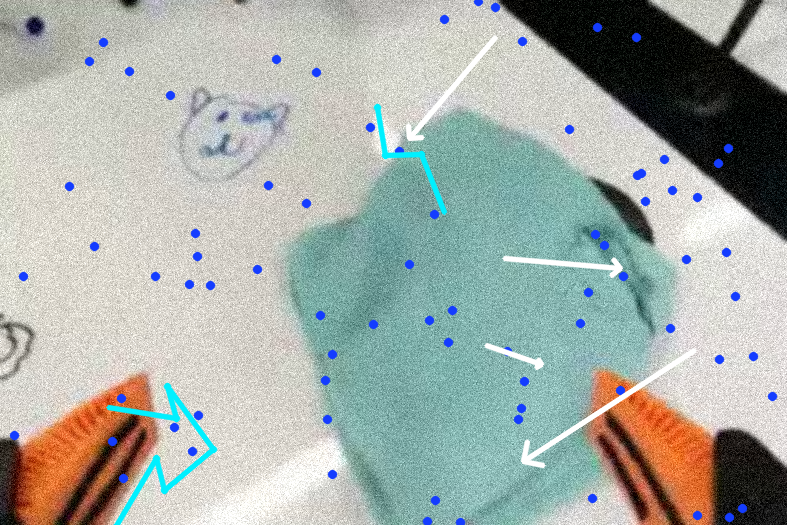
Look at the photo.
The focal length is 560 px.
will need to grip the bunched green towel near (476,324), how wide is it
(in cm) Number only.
20.1
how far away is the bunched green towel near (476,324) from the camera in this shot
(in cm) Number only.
28.3
